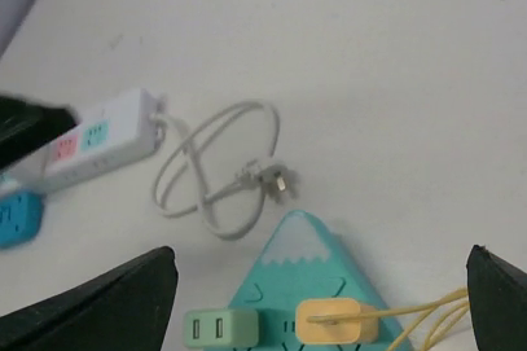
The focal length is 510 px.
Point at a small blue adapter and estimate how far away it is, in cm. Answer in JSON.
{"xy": [9, 218], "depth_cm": 55.8}
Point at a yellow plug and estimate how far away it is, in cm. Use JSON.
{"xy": [336, 323], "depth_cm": 30.8}
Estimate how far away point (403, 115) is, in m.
0.457
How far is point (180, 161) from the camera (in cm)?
53.2
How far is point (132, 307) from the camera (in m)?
0.120
